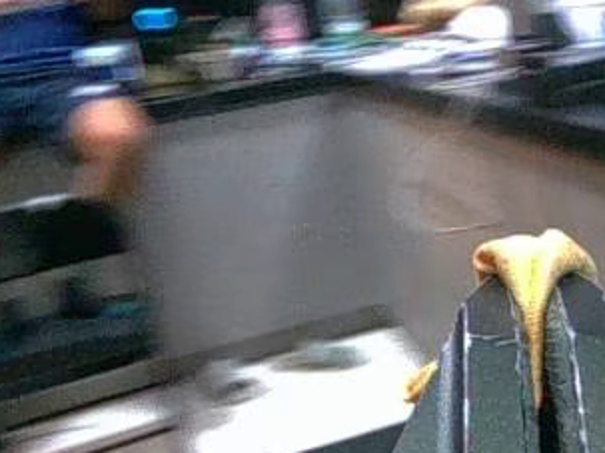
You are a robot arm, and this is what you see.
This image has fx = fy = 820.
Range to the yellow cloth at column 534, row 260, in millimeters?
95 mm
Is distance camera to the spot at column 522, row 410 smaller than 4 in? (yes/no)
yes
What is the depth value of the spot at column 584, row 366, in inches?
3.0 in
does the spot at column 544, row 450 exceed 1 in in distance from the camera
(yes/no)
yes
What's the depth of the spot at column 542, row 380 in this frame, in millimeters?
78 mm
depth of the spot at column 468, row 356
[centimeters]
8.4 cm
